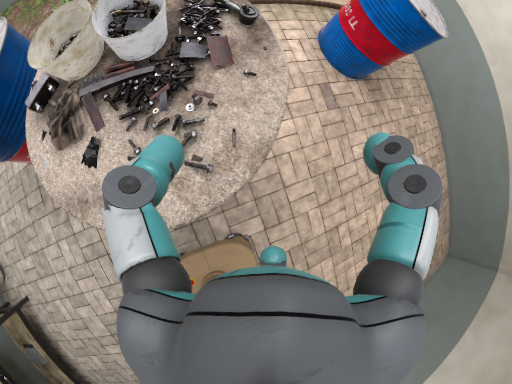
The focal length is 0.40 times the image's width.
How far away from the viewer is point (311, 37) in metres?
1.299

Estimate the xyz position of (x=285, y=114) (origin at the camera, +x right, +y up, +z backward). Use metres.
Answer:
(0.196, 0.514, -1.291)

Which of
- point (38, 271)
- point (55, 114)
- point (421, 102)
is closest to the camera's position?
point (55, 114)

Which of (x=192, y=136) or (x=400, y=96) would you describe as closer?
(x=192, y=136)

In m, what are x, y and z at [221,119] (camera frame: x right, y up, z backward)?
(-0.060, 0.125, -0.337)

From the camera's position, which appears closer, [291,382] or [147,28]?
[291,382]

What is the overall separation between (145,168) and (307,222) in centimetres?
138.5

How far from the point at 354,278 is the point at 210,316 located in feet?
6.234

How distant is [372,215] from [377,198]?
0.151 metres

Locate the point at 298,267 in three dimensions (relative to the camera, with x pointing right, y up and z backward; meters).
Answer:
(0.306, -0.544, -1.397)

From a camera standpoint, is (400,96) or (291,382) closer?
(291,382)

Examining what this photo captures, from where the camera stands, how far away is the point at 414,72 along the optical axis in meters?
1.648

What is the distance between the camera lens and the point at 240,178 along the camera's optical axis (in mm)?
353

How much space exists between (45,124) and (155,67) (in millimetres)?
266

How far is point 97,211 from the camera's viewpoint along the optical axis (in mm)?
293

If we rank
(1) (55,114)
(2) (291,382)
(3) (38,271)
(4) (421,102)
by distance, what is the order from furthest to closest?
(4) (421,102) > (3) (38,271) > (1) (55,114) > (2) (291,382)

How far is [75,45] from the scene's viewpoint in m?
0.173

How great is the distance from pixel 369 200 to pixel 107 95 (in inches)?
68.69

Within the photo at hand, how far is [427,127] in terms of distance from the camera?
1719 mm

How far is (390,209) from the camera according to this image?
6.3 centimetres

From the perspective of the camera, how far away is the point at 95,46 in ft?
0.741

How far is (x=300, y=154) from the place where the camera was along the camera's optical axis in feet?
4.382

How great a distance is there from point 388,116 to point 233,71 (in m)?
1.799
